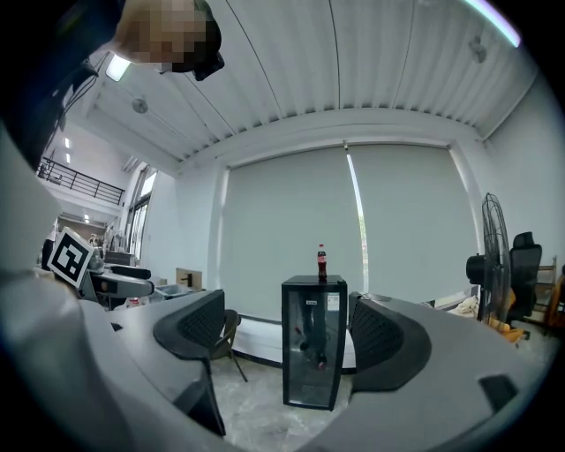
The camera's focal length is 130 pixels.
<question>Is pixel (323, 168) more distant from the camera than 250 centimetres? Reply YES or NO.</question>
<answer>NO</answer>
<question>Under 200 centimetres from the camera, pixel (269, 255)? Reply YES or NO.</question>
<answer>YES</answer>
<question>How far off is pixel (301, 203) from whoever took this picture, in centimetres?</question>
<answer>~145.2 centimetres</answer>
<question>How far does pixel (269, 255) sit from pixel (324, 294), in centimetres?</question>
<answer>~86.7 centimetres</answer>
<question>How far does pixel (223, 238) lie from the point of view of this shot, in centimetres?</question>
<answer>~167.1 centimetres</answer>
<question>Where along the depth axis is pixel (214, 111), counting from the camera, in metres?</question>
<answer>~1.205 metres</answer>
